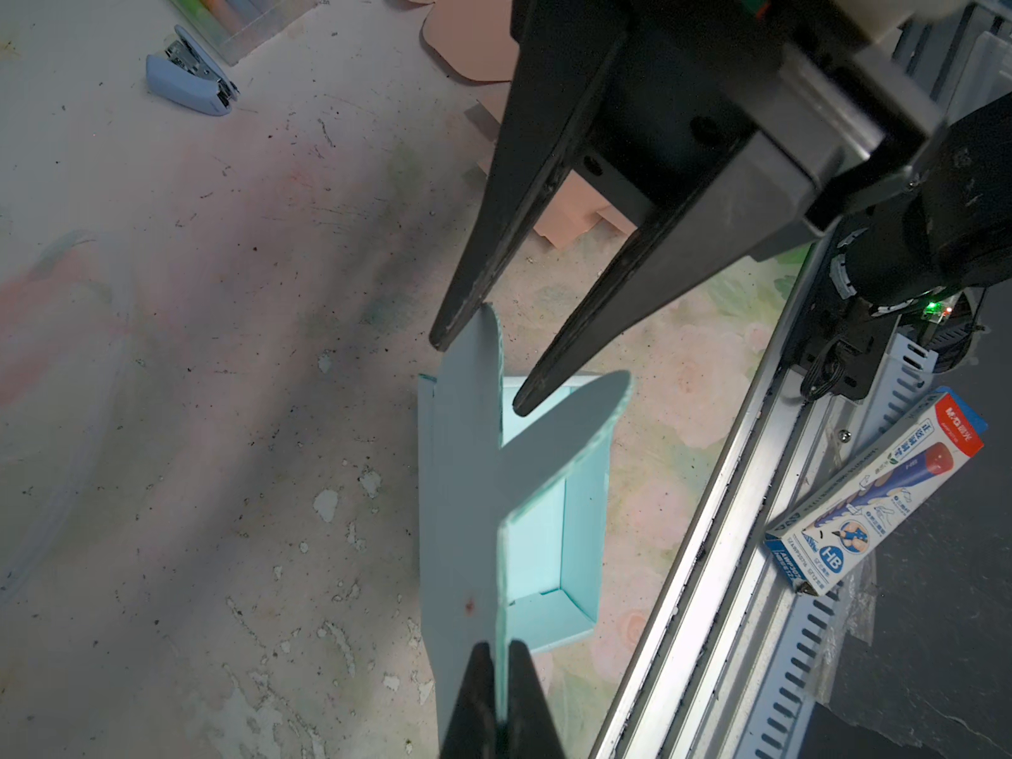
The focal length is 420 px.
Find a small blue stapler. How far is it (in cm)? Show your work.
Pixel: (186, 77)
Opposite edges: (170, 99), (212, 59)
Apparent size = sqrt((212 - 170)**2 + (99 - 59)**2) = 58 px
Physical size ~ 4.6 cm
Distance = focal length * physical size / apparent size = 420 * 4.6 / 58 = 33.3 cm
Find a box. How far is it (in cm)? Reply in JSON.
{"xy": [840, 523], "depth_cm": 31.9}
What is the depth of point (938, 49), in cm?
40.8
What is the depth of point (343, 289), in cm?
34.5
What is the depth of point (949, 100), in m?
0.40
